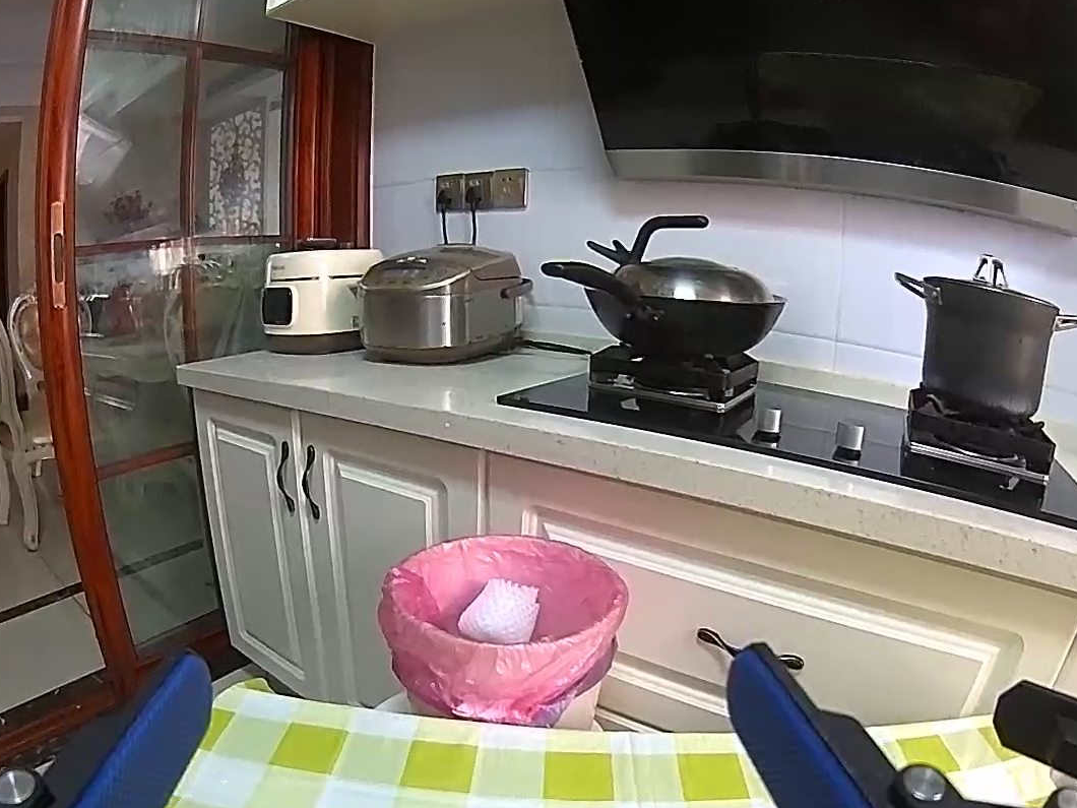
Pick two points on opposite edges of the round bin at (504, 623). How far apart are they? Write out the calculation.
Physical size: about 22.4 cm
Edges: (378, 613), (612, 641)
Size in pixels = sqrt((612 - 378)^2 + (641 - 613)^2) = 236 px
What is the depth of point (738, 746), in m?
0.481
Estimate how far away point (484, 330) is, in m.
1.159
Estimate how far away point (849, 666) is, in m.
0.563
